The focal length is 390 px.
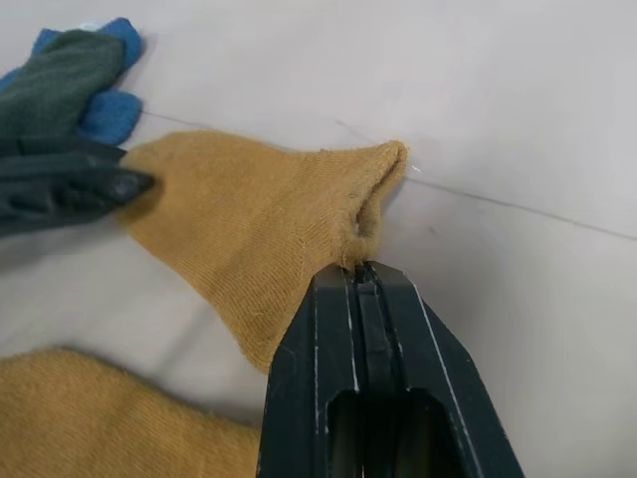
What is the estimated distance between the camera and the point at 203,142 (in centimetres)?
18.2

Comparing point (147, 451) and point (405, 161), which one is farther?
point (405, 161)

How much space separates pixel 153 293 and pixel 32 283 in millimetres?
68

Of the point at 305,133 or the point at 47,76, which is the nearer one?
the point at 305,133

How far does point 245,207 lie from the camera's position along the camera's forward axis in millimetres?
157

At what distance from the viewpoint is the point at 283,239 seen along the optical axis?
13.5 centimetres

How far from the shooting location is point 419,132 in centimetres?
18.6

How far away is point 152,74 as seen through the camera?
28.3cm

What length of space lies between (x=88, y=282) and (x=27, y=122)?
12.6cm

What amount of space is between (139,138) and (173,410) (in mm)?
175

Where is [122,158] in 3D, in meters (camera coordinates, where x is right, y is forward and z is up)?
(-0.097, 0.198, 0.041)

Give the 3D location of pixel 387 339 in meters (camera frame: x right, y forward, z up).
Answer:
(0.012, 0.065, -0.017)

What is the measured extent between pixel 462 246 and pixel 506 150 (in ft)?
0.183

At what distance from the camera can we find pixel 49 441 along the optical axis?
12.5 centimetres

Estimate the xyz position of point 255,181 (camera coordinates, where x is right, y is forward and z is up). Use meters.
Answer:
(-0.024, 0.164, 0.024)

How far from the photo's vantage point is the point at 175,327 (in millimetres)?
150

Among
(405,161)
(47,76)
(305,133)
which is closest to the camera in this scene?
(405,161)

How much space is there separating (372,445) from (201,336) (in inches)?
3.71

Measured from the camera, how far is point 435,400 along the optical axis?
0.180 ft

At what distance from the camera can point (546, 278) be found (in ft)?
0.435

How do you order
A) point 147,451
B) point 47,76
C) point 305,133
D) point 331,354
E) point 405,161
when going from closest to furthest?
point 331,354 → point 147,451 → point 405,161 → point 305,133 → point 47,76

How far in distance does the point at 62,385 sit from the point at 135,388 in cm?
3.0

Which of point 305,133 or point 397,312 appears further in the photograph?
point 305,133
